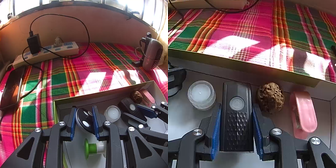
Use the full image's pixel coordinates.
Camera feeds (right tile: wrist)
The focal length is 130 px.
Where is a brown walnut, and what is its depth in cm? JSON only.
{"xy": [270, 97], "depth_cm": 11.0}
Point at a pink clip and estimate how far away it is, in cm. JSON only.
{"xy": [303, 114], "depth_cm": 10.0}
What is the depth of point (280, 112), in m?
0.126
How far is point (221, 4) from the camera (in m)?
0.265
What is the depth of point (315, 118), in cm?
9.6
